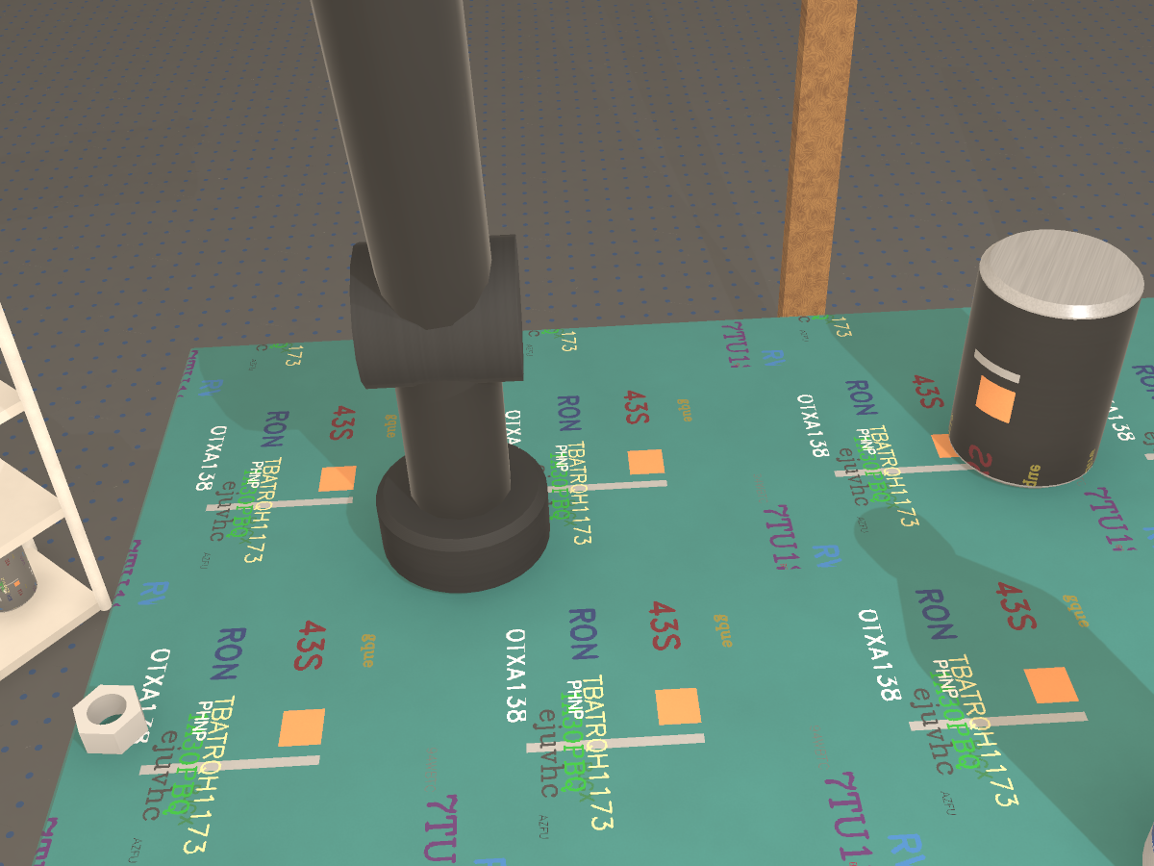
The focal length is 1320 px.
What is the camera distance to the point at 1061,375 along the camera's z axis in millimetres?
614

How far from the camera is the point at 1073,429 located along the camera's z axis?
25.04 inches

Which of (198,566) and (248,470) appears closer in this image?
(198,566)

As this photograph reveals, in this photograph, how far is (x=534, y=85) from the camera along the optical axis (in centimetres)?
286.5

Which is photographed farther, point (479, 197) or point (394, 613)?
point (394, 613)

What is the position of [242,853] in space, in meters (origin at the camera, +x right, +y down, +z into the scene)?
(-0.130, 0.164, 0.517)

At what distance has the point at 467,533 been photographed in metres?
0.60

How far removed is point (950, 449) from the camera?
68.9 centimetres

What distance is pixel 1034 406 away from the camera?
2.061ft

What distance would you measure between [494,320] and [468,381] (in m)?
0.04

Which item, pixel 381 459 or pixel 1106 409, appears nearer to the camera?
pixel 1106 409

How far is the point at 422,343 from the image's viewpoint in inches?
21.17

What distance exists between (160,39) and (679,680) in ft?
9.63

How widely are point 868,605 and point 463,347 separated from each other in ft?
0.73

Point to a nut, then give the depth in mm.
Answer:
[104, 708], 567 mm

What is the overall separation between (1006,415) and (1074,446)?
1.53 inches

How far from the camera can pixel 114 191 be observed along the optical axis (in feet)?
8.40

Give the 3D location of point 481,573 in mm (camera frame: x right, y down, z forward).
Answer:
(-44, 64, 609)
